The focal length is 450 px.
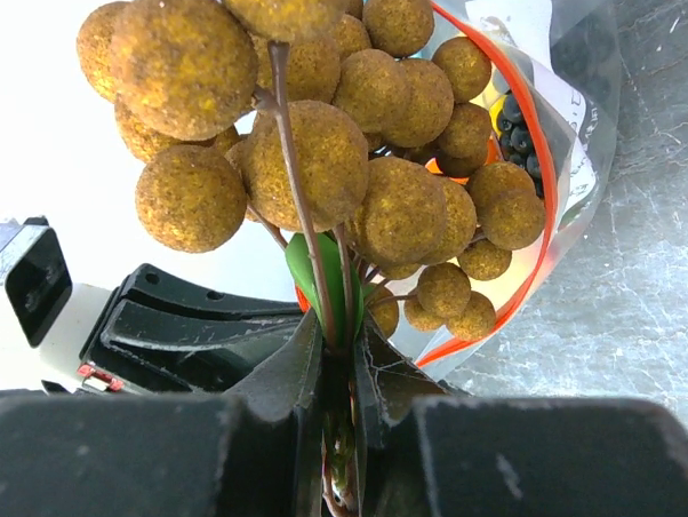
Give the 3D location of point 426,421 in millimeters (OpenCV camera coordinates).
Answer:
(7, 14, 37)

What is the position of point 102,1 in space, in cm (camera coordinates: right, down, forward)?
(-35.7, -37.9, 65.5)

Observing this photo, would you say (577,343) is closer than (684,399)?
No

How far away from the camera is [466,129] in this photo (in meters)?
0.158

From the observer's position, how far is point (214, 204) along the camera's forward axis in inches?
3.88

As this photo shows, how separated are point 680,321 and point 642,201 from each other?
8.7cm

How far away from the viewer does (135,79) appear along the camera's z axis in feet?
0.244

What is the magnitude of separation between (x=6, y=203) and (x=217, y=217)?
27.65 inches

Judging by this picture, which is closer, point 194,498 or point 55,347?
point 194,498

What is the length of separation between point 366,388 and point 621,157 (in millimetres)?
302

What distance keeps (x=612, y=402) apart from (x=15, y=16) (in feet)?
2.680

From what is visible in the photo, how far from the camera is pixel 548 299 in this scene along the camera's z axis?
1.291ft

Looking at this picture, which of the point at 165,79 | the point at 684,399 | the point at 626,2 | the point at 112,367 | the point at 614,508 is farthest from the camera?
the point at 684,399

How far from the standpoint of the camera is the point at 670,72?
264mm

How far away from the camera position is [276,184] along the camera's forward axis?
10.2cm

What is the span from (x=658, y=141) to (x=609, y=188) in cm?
4.4

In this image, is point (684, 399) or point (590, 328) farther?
point (590, 328)

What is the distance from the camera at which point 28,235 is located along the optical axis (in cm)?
18.9

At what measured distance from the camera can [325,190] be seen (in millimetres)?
103

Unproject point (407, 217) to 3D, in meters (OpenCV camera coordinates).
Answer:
(0.016, -0.010, 0.114)

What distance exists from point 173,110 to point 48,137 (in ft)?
2.330

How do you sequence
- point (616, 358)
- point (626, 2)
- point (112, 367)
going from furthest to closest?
point (616, 358), point (626, 2), point (112, 367)

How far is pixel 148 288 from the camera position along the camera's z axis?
0.220 metres
